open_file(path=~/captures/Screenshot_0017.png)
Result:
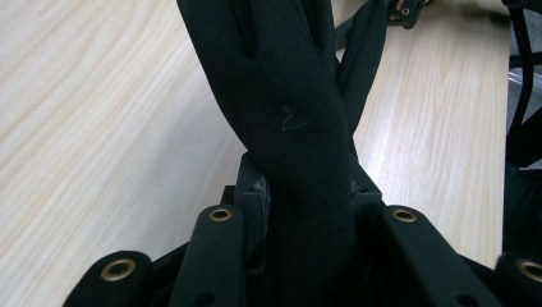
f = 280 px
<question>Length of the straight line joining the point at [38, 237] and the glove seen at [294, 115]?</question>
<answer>approx. 0.193 meters</answer>
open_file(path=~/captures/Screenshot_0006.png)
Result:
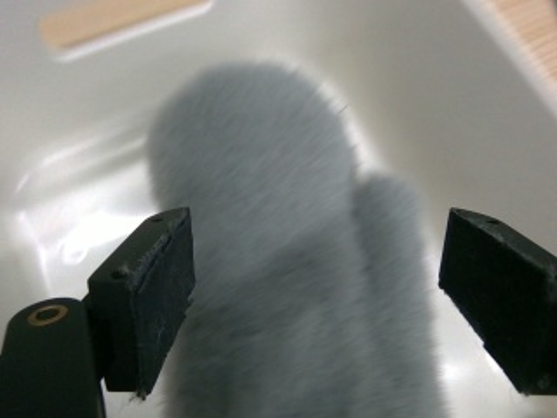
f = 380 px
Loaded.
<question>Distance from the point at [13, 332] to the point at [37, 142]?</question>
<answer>approx. 0.152 meters</answer>
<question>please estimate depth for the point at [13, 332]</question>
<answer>approx. 0.061 meters</answer>
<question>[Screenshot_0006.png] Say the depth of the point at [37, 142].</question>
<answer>approx. 0.183 meters</answer>
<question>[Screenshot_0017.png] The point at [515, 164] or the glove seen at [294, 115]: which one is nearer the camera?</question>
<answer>the glove seen at [294, 115]</answer>
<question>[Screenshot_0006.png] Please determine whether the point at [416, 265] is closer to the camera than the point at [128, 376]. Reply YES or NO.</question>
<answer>NO</answer>
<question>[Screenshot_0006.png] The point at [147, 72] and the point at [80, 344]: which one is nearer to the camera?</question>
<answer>the point at [80, 344]</answer>
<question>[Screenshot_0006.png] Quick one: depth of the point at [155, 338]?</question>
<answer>approx. 0.077 meters</answer>
